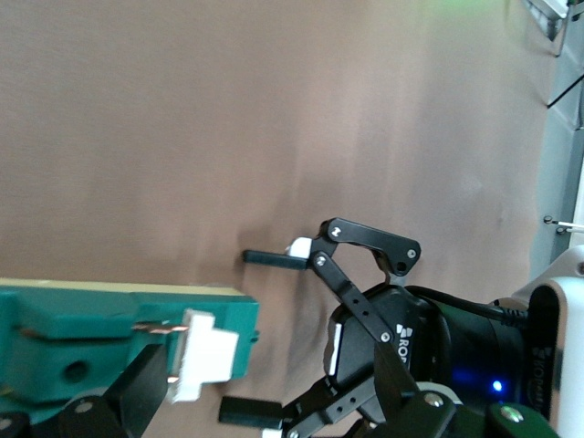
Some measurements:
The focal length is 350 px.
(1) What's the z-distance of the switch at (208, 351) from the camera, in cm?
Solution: 16.3
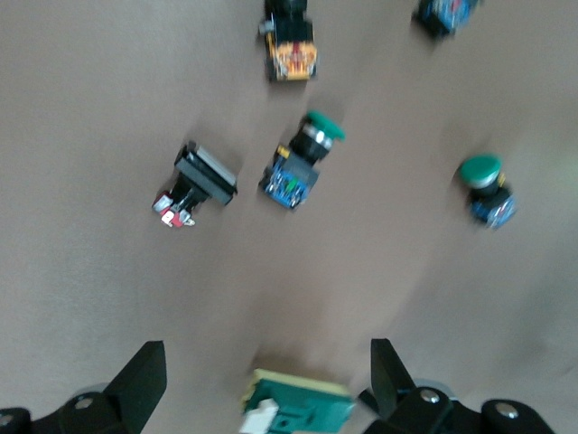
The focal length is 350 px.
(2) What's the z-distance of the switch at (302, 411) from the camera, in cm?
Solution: 34.5
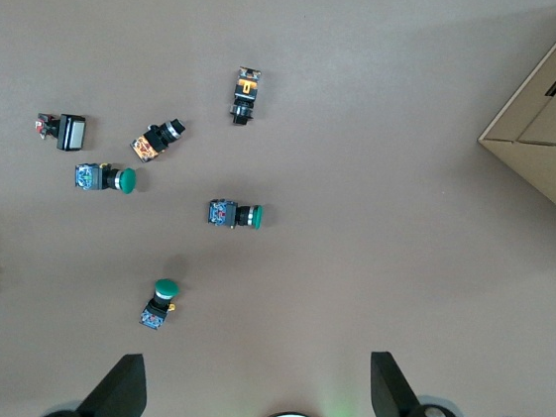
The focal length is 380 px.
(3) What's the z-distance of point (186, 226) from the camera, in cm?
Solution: 60.8
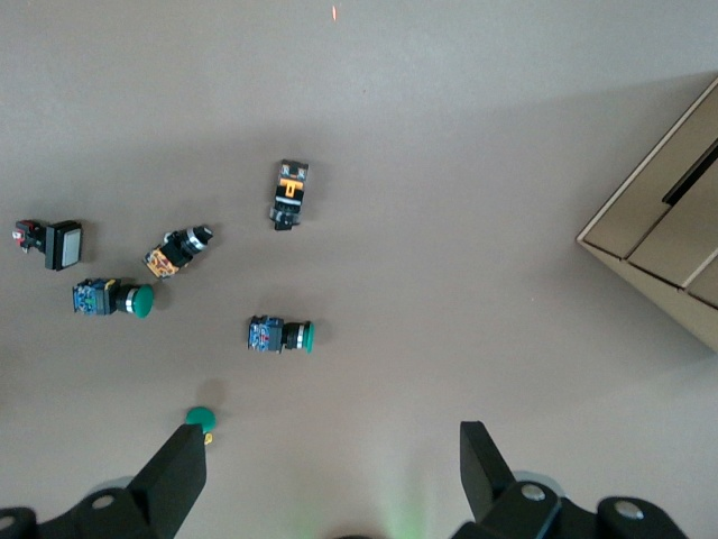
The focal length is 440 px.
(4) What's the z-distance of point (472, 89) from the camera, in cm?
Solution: 47.2
